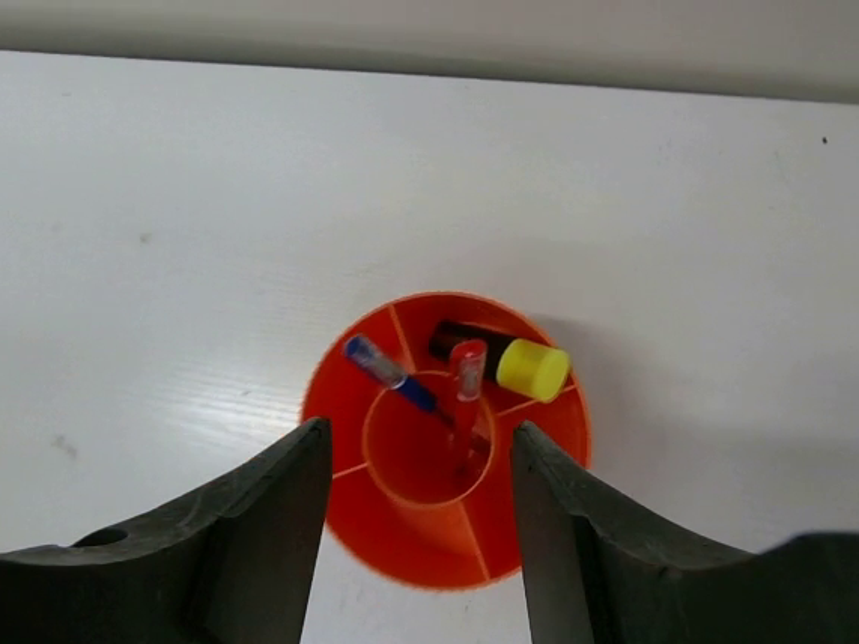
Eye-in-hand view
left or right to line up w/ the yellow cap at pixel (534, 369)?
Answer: Right.
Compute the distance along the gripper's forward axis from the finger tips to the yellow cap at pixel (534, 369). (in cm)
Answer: 9.7 centimeters.
